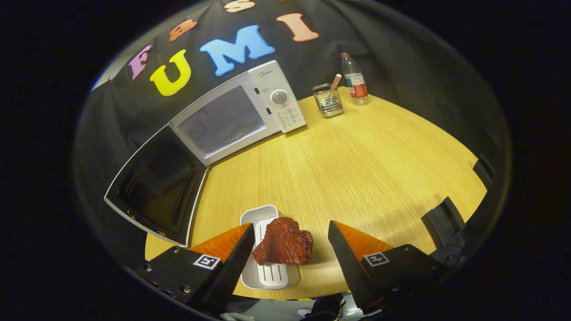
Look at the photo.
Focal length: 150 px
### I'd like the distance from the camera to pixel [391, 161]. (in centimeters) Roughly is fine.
22

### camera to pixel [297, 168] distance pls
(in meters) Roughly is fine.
0.31

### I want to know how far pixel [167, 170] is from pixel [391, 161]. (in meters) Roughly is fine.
0.55

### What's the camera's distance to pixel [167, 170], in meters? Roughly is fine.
0.33

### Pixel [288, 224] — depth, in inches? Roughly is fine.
6

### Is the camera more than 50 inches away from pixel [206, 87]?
no

